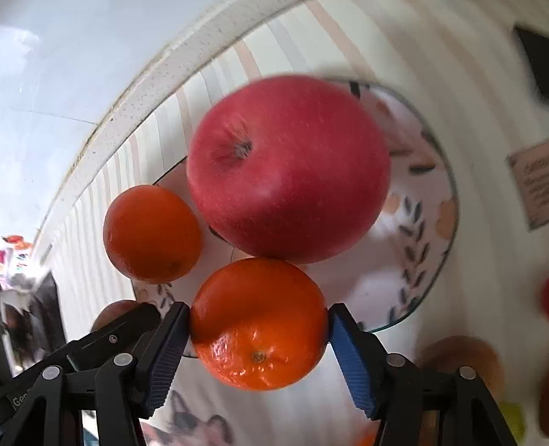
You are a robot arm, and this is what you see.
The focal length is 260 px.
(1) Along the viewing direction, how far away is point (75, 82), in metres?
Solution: ~0.187 m
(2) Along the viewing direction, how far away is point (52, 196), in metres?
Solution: ~0.348 m
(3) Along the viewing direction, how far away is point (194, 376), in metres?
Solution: ~0.224 m
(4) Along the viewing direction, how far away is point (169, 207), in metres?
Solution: ~0.163 m
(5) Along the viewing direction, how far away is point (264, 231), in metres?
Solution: ~0.105 m
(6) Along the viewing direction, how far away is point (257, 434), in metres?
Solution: ~0.186 m
